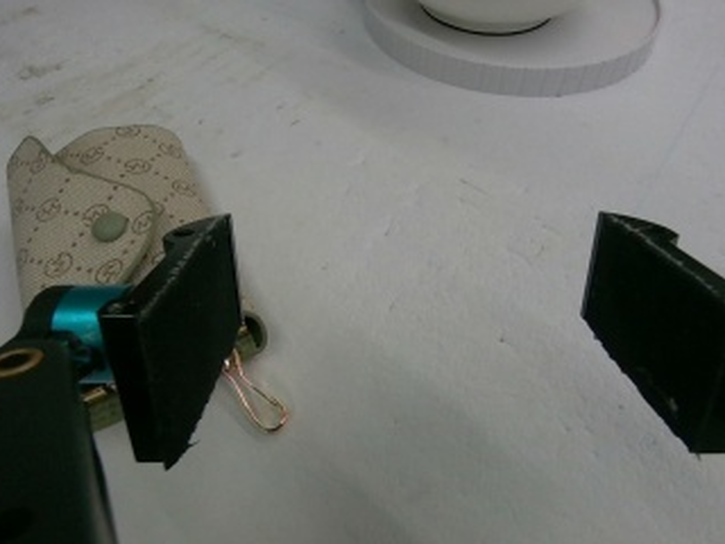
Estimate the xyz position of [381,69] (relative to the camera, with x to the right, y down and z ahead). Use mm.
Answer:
(10, -106, 258)

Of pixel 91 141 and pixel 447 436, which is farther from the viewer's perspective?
pixel 91 141

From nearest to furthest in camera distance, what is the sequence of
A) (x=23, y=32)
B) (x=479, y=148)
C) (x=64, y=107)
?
(x=479, y=148), (x=64, y=107), (x=23, y=32)

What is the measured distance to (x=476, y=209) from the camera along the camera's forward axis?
194 mm

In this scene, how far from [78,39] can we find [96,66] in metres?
0.04

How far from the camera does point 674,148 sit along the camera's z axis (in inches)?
8.54

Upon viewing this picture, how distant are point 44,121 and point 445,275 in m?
0.20

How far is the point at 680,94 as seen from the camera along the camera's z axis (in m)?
0.24

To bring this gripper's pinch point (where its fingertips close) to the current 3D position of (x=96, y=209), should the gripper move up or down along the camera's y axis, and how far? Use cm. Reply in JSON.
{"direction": "up", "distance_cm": 2.5}

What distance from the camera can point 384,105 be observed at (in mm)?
238

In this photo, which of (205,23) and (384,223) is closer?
(384,223)

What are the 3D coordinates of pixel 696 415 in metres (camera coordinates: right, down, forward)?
(0.054, 0.023, 0.078)

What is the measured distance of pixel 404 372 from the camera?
152mm

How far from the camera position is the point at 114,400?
0.434 ft

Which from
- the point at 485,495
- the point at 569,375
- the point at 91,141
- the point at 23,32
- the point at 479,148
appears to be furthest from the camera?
the point at 23,32

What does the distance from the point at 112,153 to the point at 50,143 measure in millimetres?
70

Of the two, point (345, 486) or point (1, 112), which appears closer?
point (345, 486)

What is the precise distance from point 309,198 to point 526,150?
9.9cm

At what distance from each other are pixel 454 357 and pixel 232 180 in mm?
117

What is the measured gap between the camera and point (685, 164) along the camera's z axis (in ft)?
0.69

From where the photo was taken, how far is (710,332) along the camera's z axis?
0.244ft

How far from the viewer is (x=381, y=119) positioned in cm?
23.1

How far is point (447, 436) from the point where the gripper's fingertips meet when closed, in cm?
5.0

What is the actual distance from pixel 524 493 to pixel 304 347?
7.6 centimetres

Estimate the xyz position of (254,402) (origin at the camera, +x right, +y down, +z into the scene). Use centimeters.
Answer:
(-3.2, 3.9, 14.6)

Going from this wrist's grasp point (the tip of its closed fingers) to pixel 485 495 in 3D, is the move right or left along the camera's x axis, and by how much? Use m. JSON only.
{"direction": "right", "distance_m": 0.021}

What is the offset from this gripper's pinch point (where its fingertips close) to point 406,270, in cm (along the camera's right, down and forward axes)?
(0.5, -0.7, 6.4)
